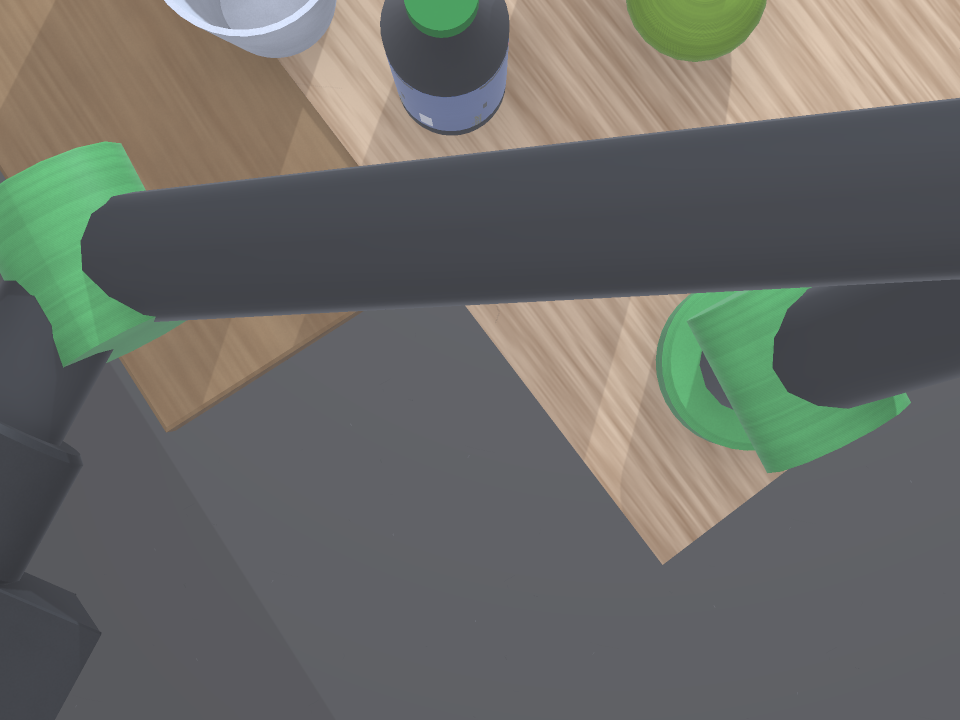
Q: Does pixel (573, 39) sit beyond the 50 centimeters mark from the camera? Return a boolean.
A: True
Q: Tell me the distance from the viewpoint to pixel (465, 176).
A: From the lens, pixel (465, 176) is about 48.6 centimeters away.
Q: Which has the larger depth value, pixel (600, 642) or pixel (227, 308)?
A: Between pixel (600, 642) and pixel (227, 308), the more distant from the lens is pixel (600, 642).
